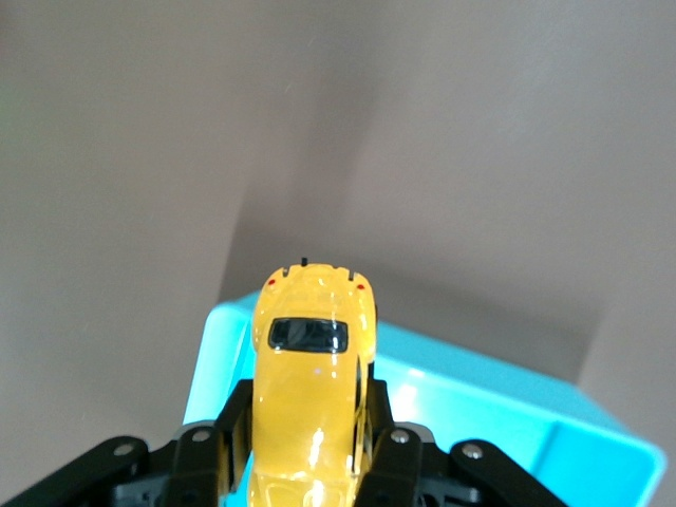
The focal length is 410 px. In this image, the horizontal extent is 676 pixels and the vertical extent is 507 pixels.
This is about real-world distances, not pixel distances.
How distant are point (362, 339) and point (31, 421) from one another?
18.72 inches

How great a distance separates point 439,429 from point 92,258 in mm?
376

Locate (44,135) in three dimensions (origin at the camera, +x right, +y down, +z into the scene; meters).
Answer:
(-0.279, -0.113, 0.382)

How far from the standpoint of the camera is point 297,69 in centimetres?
34.8

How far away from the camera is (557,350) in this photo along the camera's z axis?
36.5 centimetres

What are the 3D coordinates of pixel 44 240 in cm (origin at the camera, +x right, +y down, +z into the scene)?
(-29.2, -1.5, 40.0)

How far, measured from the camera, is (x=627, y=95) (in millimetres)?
324

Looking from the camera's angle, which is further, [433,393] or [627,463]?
[433,393]

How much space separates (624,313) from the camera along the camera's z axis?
353 millimetres

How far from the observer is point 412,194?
355 millimetres

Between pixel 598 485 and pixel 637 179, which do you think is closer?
pixel 598 485

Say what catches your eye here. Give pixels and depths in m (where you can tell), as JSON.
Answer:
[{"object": "yellow beetle car", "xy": [312, 401], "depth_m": 0.134}, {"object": "turquoise bin", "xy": [475, 401]}]

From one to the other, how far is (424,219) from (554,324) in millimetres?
150

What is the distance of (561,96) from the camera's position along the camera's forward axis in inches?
12.96

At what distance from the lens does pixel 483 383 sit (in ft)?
0.966

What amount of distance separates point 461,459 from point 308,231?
0.282 meters

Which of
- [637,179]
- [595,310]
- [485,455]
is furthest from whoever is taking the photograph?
[595,310]

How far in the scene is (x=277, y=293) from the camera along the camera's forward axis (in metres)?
0.148
